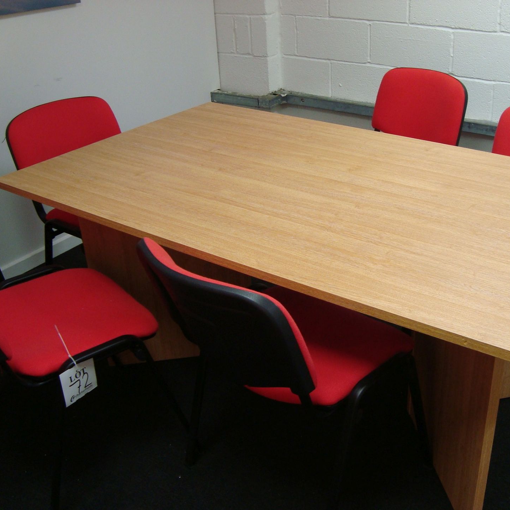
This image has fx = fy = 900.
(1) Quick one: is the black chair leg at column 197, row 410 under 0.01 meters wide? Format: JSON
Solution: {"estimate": false}
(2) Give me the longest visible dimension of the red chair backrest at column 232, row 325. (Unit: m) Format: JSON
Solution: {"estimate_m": 0.48}
